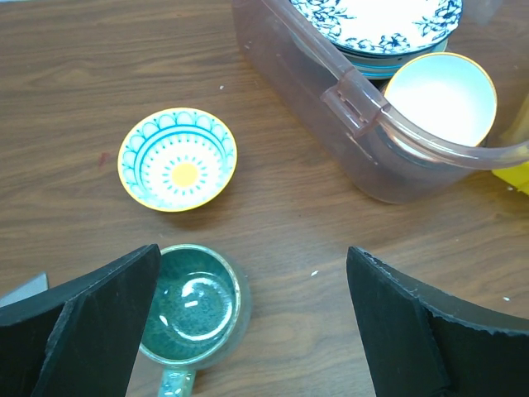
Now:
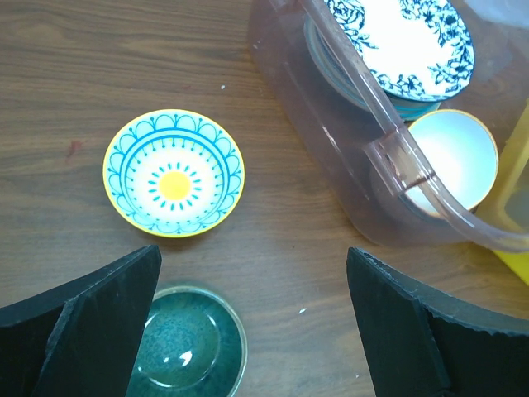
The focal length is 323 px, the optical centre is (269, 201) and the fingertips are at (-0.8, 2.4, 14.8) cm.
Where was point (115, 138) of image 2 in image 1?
[125, 139]
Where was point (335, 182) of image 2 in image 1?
[335, 150]
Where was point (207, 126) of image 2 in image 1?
[201, 118]
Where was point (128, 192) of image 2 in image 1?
[144, 183]
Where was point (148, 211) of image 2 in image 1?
[163, 197]
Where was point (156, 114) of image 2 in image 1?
[158, 115]
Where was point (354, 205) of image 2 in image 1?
[358, 170]
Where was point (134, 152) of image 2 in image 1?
[145, 150]
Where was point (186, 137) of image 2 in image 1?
[188, 132]
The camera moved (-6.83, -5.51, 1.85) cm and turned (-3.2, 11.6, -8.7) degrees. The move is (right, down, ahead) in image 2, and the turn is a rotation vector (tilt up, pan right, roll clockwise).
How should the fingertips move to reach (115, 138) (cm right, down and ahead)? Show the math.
In image 1: (125, 139)
Lens distortion: small
Corrected for the turn = (125, 139) rotated by (3.2, -11.6, 8.7) degrees = (49, 82)
Parallax in x = 49 - 115 = -66 px
Pixels from centre = 49 - 269 = -220 px
Depth = (focal length * move right - pixels from centre * move ahead) / parallax = (323 * (-6.83) - (-220) * 1.85) / (-66) = (-2206.09 - (-407)) / (-66) = -1799.09 / (-66) = 27.3 cm
Right of the camera: about -13.2 cm
Down from the camera: about -5.3 cm
From the fingertips = (right, down, depth) - fingertips = (-13.2, -5.3, 27.3) - (-0.8, 2.4, 14.8) = (-12.4, -7.7, 12.5) cm
Between the fingers? no
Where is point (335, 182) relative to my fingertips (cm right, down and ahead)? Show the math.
In image 1: (335, 150)
Lens distortion: small
Corrected for the turn = (335, 150) rotated by (3.2, -11.6, 8.7) degrees = (277, 138)
Parallax in x = 277 - 335 = -58 px
Pixels from centre = 277 - 269 = 8 px
Depth = (focal length * move right - pixels from centre * move ahead) / parallax = (323 * (-6.83) - 8 * 1.85) / (-58) = (-2206.09 - 14.8) / (-58) = -2220.89 / (-58) = 38.3 cm
Right of the camera = (x - centre x) * depth / focal length = (335 - 269) * 38.3 / 323 = 7.8 cm
Down from the camera = (y - centre y) * depth / focal length = (182 - 201) * 38.3 / 323 = -2.3 cm
From the fingertips = (right, down, depth) - fingertips = (7.8, -2.3, 38.3) - (-0.8, 2.4, 14.8) = (8.6, -4.7, 23.5) cm
Between the fingers? no
